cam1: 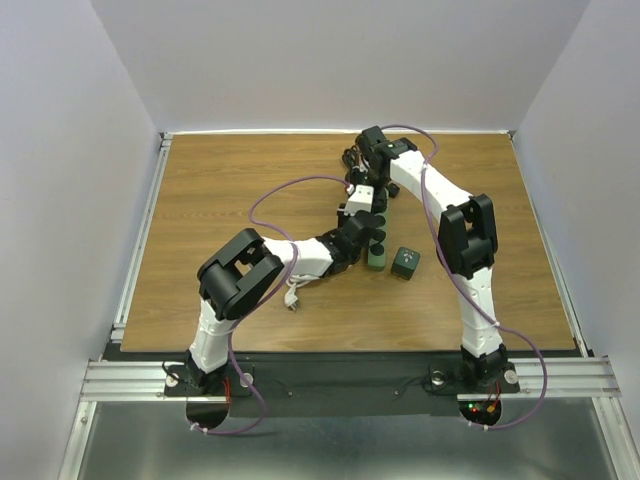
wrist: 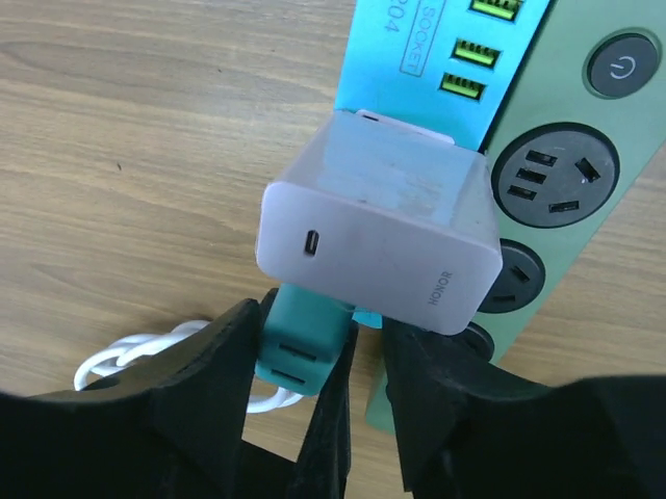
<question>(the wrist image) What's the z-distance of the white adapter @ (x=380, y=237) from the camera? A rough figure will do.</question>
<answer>95 millimeters</answer>
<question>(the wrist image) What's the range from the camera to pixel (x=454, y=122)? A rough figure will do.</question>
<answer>129 millimeters</answer>
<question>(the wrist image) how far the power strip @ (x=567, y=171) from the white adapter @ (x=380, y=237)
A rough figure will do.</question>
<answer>73 millimeters</answer>
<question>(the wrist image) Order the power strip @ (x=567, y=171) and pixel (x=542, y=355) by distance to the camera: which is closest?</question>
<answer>the power strip @ (x=567, y=171)</answer>
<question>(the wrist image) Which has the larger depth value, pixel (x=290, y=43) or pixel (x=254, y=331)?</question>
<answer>pixel (x=290, y=43)</answer>
